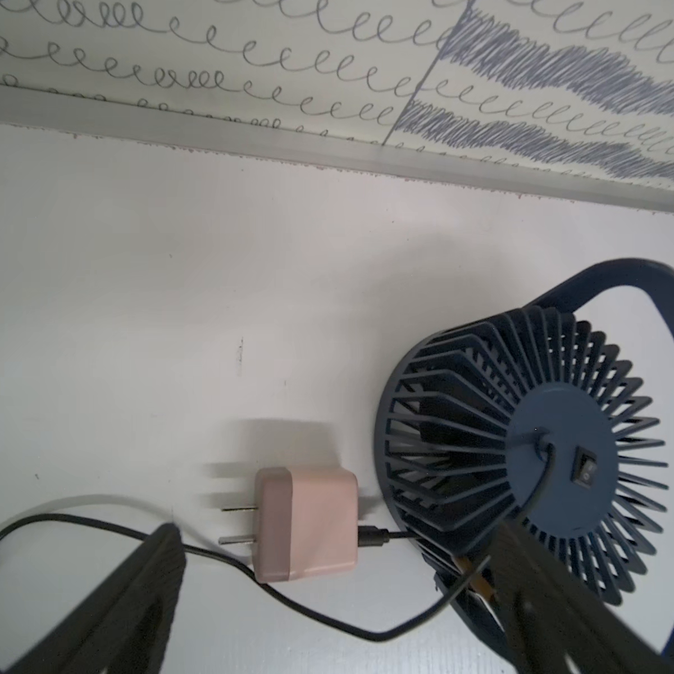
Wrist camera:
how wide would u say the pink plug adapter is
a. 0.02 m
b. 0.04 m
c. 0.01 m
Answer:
b
